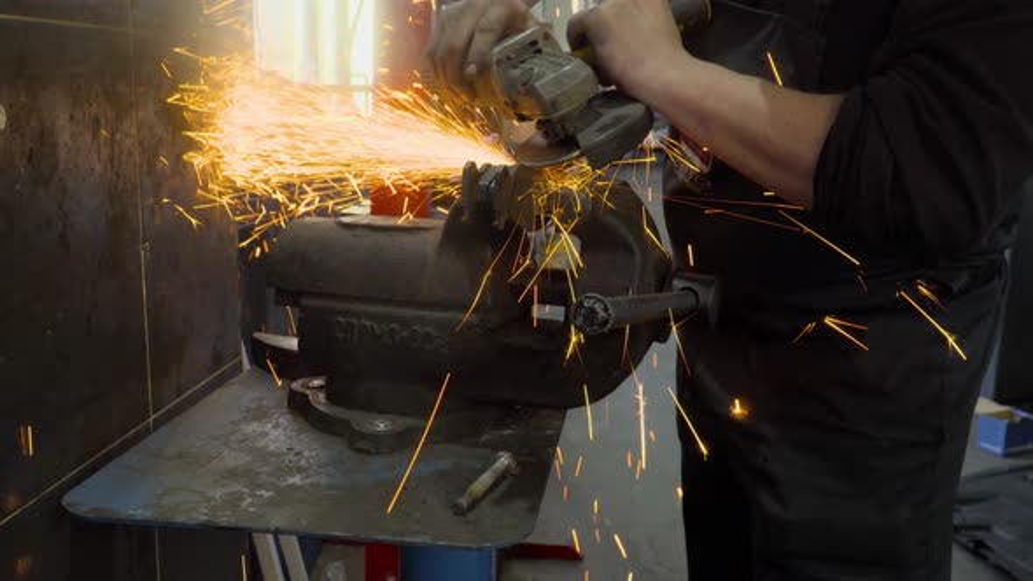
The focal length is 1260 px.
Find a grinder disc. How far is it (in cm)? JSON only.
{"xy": [592, 133], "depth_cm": 109.9}
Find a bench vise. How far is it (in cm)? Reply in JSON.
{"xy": [470, 308], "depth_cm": 116.5}
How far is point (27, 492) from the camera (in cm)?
110.1
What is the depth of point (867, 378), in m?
1.155
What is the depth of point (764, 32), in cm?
116.9
